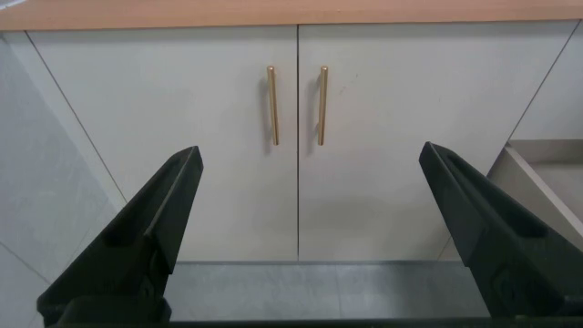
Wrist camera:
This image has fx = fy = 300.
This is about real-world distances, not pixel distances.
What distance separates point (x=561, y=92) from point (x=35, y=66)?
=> 81.2 cm
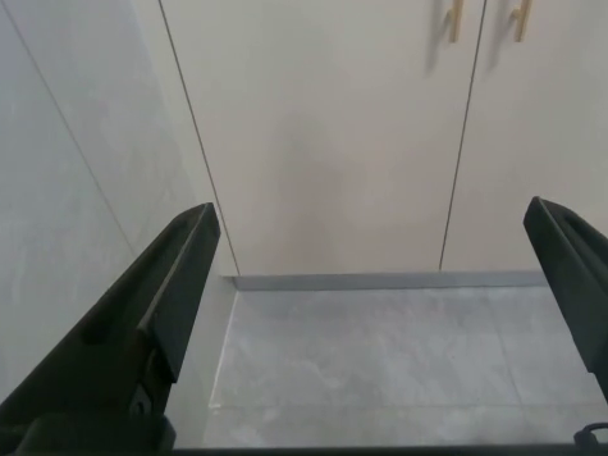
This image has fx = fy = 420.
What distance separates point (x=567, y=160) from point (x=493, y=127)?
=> 14.0 cm
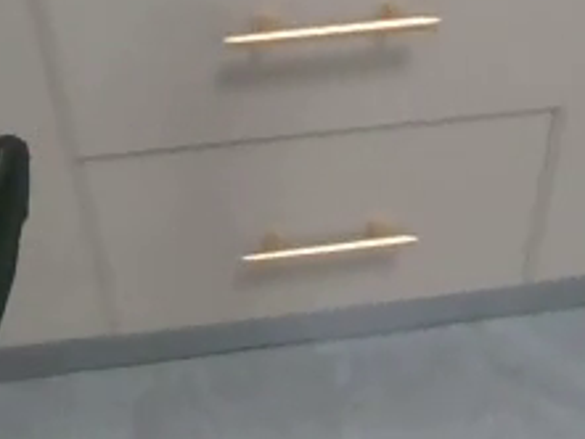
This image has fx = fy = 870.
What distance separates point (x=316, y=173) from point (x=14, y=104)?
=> 25.4 cm
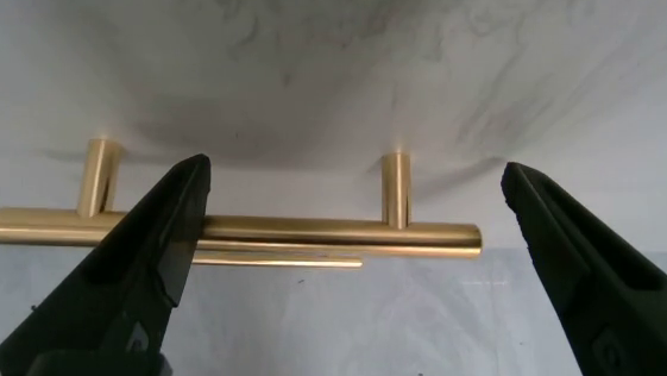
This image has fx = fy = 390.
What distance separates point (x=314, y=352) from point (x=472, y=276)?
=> 22.7 cm
